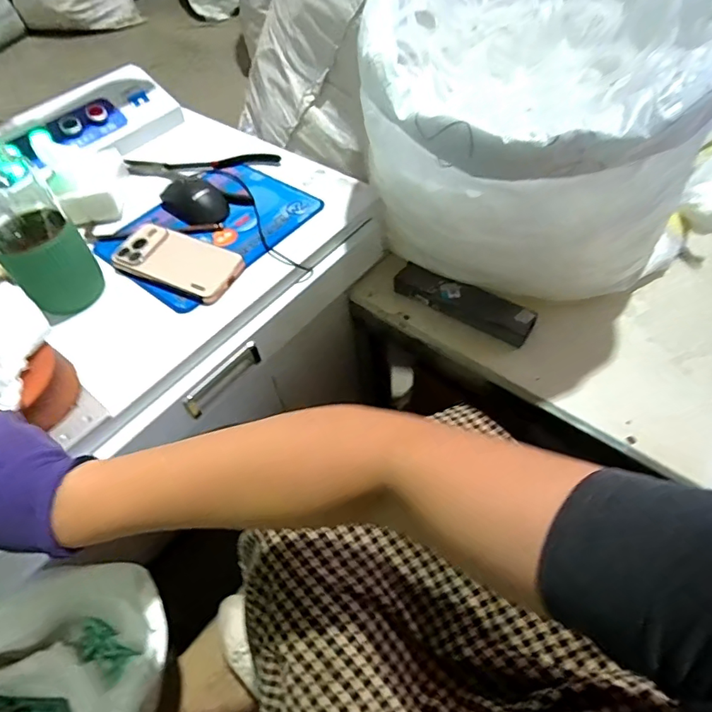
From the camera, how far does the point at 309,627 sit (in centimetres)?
43.8

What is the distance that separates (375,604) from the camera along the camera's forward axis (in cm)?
45.6

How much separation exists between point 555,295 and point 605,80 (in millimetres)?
260

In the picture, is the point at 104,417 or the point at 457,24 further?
the point at 457,24

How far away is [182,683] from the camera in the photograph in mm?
805

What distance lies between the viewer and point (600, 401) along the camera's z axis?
0.586 metres

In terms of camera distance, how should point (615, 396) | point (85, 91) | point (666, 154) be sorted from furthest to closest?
point (85, 91) → point (615, 396) → point (666, 154)

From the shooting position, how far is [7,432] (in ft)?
1.155

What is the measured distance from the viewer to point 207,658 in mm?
819

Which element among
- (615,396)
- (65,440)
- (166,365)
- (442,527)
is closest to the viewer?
(442,527)

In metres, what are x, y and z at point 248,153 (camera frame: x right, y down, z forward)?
(-0.163, -0.307, 0.740)

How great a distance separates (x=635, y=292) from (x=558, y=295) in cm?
12.2

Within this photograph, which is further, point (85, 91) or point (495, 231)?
point (85, 91)

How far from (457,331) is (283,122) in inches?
23.49

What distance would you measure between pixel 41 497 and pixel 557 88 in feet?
1.958

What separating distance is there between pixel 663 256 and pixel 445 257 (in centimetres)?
31.2

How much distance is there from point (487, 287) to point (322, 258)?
223 millimetres

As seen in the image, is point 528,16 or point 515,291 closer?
point 528,16

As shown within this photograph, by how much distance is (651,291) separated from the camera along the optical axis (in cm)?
68.3

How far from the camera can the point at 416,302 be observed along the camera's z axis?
0.693 metres

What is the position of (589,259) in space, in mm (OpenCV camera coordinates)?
(283, -117, 591)

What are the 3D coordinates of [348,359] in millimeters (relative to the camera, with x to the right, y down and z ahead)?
(-12, 6, 794)

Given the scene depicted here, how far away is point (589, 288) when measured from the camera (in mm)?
652
